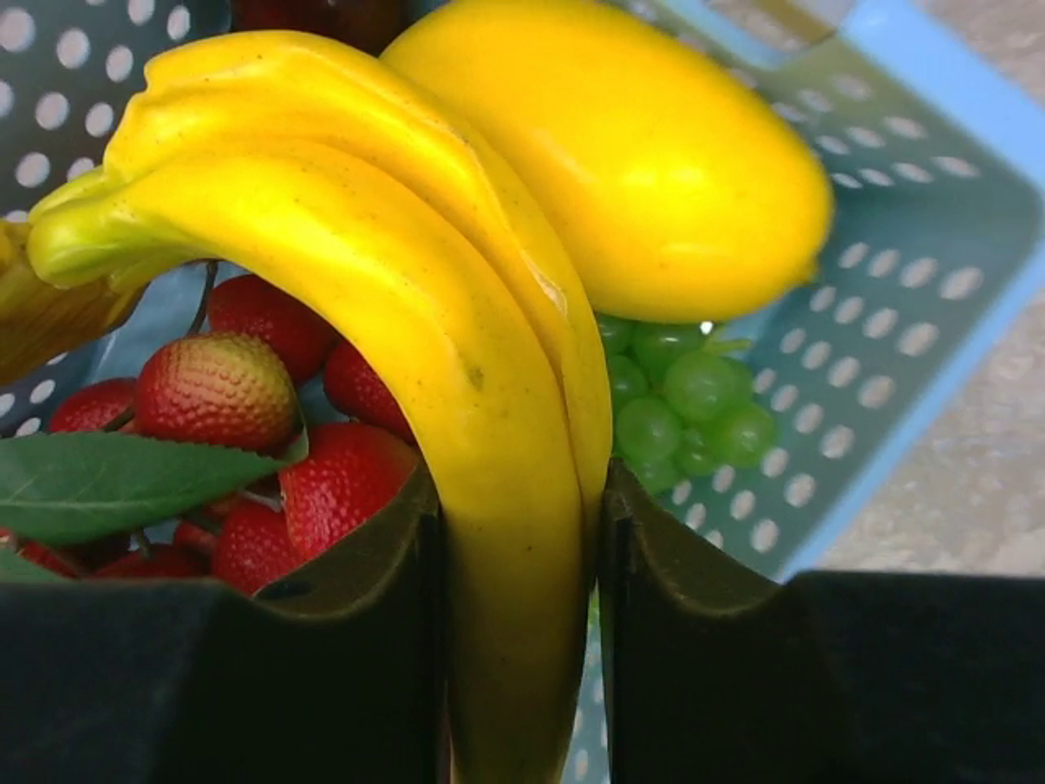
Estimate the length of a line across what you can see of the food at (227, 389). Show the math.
Physical size: about 3.6 cm
Endpoints: (140, 378), (297, 399)
Size in the image = sqrt((297 - 140)^2 + (399 - 378)^2) = 158 px
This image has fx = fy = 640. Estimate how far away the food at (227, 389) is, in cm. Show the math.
Distance from the camera = focal length * physical size / size in the image = 640 * 3.6 / 158 = 14.6 cm
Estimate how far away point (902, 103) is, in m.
0.125
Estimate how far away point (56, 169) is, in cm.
15.4
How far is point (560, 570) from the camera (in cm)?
11.1
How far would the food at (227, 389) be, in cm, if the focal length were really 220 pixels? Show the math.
Distance from the camera = focal length * physical size / size in the image = 220 * 3.6 / 158 = 5.0 cm
